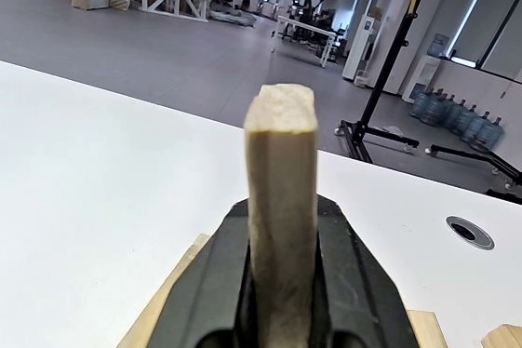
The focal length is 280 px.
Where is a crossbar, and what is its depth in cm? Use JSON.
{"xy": [283, 140], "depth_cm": 5.2}
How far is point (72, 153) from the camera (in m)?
0.28
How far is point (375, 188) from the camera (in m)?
0.39
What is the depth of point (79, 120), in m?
0.33
